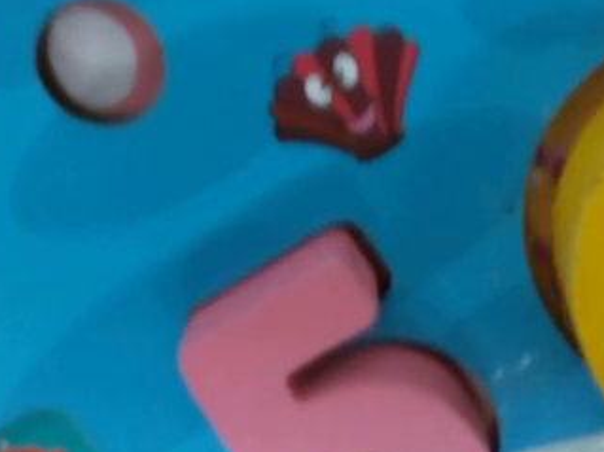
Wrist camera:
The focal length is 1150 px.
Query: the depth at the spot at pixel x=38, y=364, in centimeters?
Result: 12.6 cm
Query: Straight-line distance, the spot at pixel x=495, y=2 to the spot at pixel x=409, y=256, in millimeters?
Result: 27 mm
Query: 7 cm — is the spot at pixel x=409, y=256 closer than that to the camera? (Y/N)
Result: N
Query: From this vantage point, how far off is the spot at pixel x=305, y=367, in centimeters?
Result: 12.0 cm
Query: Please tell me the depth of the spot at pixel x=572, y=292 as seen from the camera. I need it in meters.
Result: 0.107 m
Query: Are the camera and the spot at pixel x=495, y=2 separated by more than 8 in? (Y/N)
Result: N
